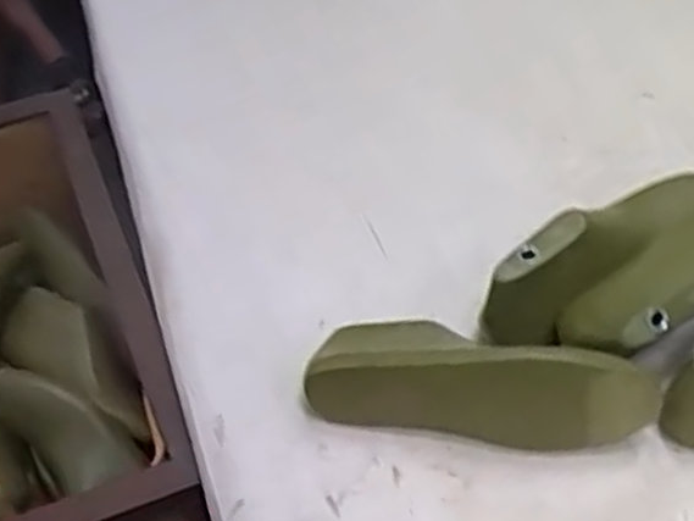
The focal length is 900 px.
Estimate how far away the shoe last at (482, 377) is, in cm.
65.4
